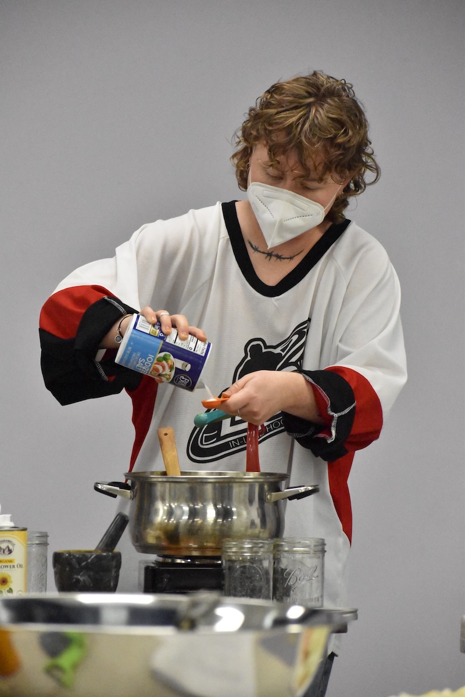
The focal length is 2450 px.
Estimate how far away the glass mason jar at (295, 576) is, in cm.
348.0
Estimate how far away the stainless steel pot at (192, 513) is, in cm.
352.6
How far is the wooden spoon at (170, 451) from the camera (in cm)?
368.2
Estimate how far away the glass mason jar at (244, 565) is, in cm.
343.4
